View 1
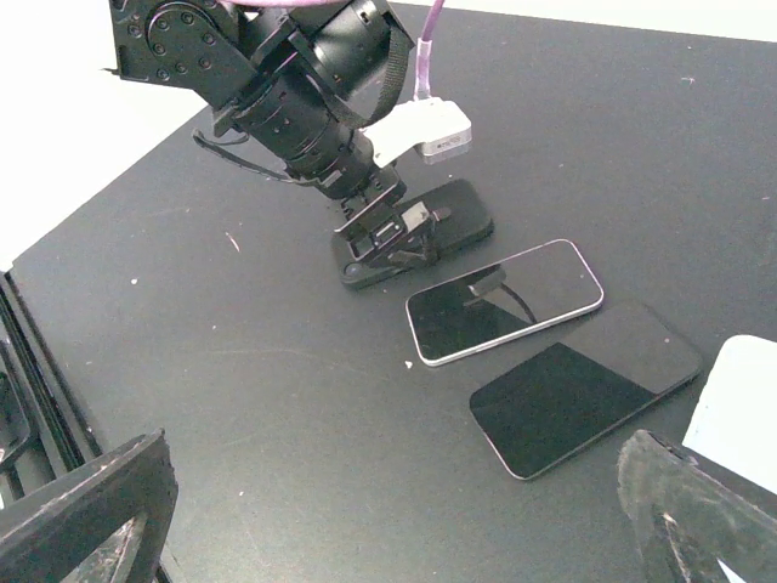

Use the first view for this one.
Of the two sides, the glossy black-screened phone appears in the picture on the right.
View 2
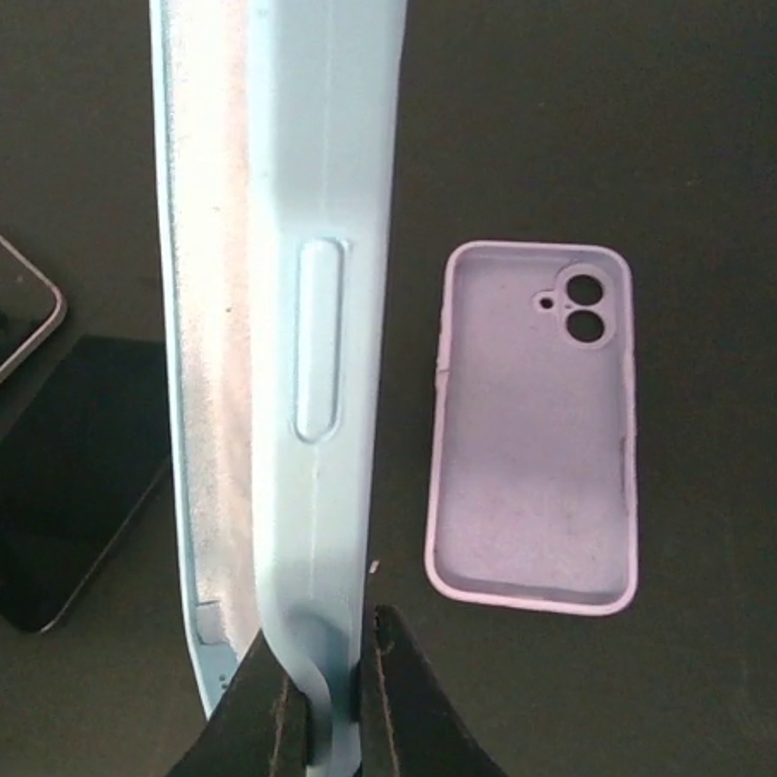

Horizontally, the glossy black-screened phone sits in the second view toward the left.
